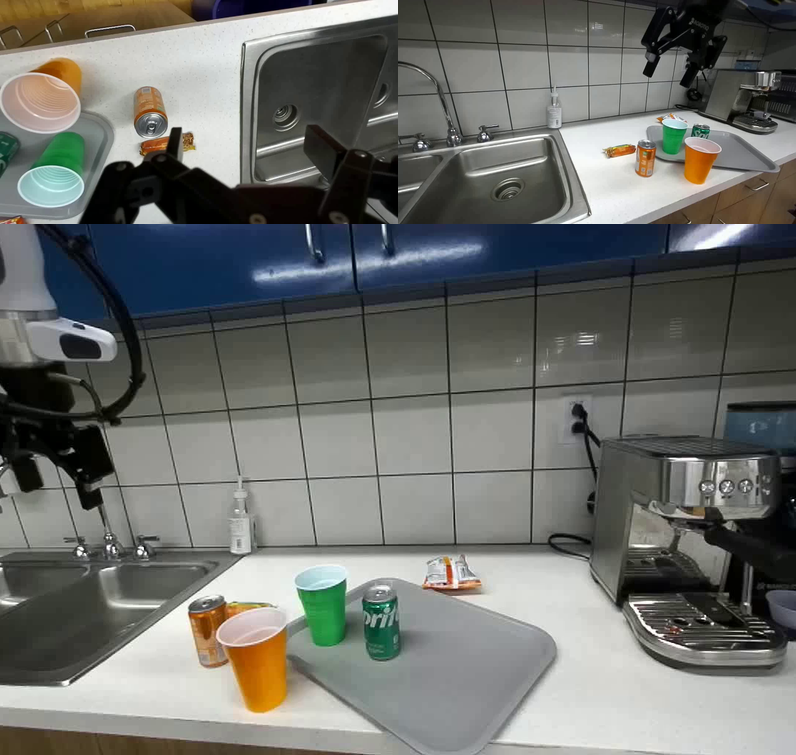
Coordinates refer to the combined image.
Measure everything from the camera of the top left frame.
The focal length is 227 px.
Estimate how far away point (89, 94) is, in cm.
43.2
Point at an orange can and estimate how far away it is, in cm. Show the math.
Location: (150, 108)
Endpoints: (134, 112), (165, 112)
Size in the image = 165 - 134 = 31 px
True size ≈ 5.3 cm
Depth = focal length × true size / size in the image = 227 × 5.3 / 31 = 38.8 cm
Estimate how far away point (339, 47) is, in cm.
66.3
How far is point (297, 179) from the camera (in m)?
0.76
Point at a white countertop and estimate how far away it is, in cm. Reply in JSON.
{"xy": [202, 78], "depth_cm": 47.7}
